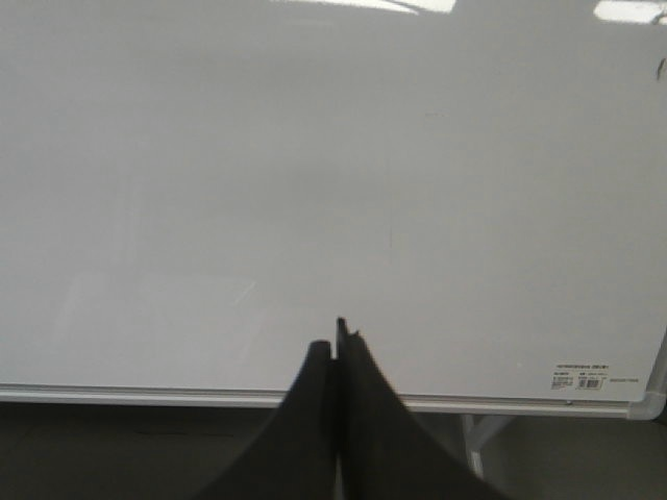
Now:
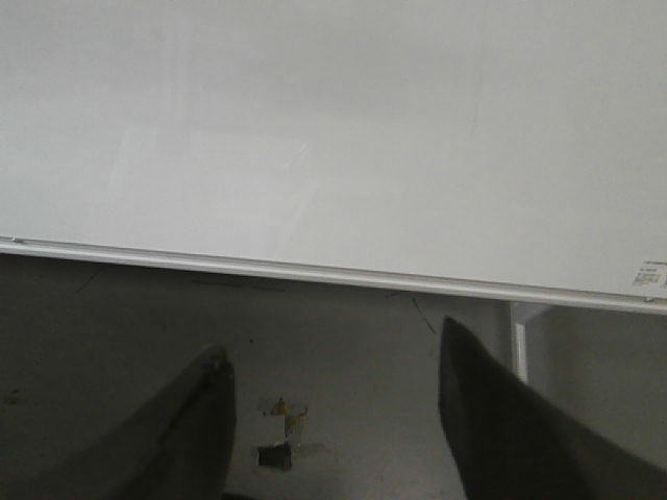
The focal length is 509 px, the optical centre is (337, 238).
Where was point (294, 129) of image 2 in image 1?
[238, 262]
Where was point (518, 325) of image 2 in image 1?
[473, 453]
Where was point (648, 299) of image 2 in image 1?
[568, 402]
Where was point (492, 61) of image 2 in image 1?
[400, 201]
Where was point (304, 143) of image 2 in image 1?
[248, 273]
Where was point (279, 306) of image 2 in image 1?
[229, 453]
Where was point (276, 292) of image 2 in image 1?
[225, 437]
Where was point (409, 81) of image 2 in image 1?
[334, 218]
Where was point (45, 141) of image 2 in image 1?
[3, 284]
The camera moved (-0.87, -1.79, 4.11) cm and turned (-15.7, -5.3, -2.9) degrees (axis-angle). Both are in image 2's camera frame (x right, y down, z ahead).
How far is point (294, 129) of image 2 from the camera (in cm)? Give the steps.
Match in image 1: (238, 262)
Lens distortion: small
Without the rotation = (238, 262) rotated by (15.7, 5.3, 2.9) degrees = (287, 117)
Shift in y = 117 − 129 = -12 px
Pixels from centre = 117 − 238 = -121 px
Depth = (focal length × move down − pixels from centre × move ahead) ÷ shift = (509 × (-1.79) − (-121) × 4.11) ÷ (-12) = (-911.11 − (-497.31)) ÷ (-12) = -413.8 ÷ (-12) = 34.5 cm
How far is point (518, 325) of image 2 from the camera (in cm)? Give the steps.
Match in image 1: (473, 453)
Lens distortion: small
Without the rotation = (473, 453) rotated by (15.7, 5.3, 2.9) degrees = (506, 313)
Shift in x = 506 − 518 = -12 px
Pixels from centre = 506 − 337 = 169 px
Depth = (focal length × move right − pixels from centre × move ahead) ÷ shift = (509 × (-0.87) − 169 × 4.11) ÷ (-12) = (-442.83 − 694.59) ÷ (-12) = -1137.42 ÷ (-12) = 94.8 cm
